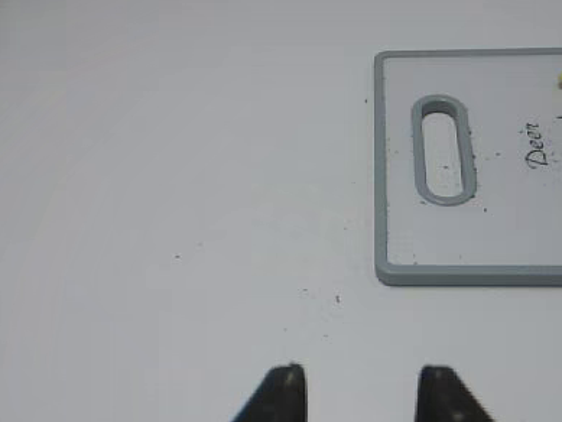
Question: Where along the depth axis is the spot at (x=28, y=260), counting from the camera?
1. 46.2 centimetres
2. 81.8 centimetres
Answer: 1.

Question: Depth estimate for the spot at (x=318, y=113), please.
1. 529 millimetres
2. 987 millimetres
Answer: 1.

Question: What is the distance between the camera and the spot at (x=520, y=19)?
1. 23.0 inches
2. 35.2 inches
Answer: 1.

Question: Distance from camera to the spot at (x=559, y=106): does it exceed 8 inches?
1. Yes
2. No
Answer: 1.

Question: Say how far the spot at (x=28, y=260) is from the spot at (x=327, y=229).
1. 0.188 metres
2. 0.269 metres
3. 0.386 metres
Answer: 1.

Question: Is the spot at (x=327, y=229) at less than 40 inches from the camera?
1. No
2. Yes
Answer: 2.

